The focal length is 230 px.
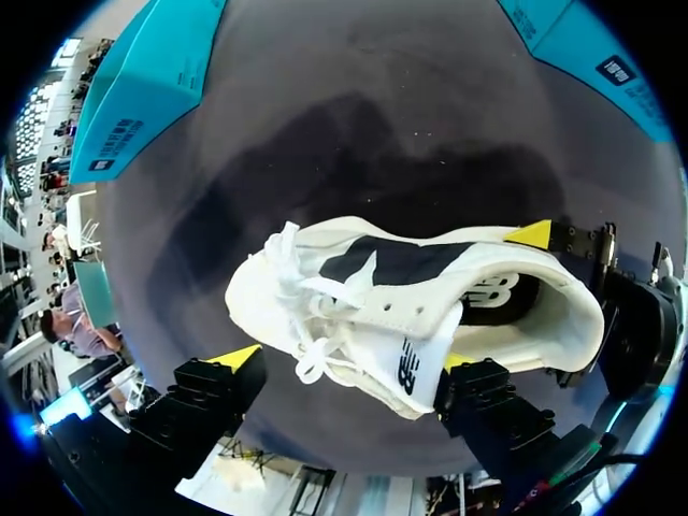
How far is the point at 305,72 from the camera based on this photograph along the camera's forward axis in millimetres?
166

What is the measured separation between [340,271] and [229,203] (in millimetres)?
163

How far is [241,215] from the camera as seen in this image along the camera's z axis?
0.221 meters

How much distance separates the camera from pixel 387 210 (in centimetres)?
18.4

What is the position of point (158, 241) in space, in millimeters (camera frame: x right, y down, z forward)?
(-292, -35, 274)

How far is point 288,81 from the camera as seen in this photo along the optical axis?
17.2cm

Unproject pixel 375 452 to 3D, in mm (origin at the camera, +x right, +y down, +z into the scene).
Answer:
(53, 301, 267)

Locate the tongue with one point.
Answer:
(414,367)

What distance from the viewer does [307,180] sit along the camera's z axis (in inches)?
7.66

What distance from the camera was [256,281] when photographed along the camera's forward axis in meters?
0.174

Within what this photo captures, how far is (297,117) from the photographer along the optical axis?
0.595ft

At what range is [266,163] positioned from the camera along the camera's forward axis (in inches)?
7.89

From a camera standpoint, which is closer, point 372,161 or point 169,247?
point 372,161

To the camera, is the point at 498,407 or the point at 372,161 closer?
the point at 498,407

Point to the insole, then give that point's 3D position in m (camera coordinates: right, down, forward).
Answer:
(503, 299), at (0.122, 0.027, 0.139)

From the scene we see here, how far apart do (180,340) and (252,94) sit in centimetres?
40.3

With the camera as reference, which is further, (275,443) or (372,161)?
(275,443)

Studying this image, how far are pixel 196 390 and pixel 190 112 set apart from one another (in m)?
0.330

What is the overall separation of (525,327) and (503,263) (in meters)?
0.079
